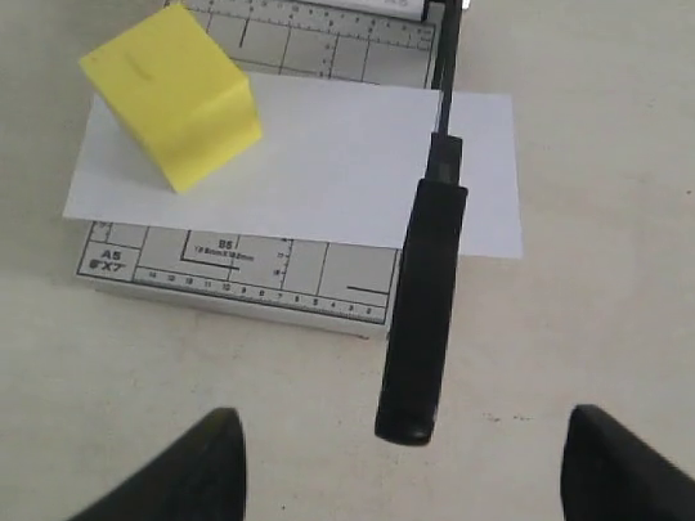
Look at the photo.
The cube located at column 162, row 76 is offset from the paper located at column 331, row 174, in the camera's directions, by 7.8 centimeters left, 3.9 centimeters up and 5.7 centimeters back.
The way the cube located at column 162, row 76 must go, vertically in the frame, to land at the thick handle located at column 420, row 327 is down.
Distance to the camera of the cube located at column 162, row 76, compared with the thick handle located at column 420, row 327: farther.
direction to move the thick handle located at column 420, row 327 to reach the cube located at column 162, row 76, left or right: left
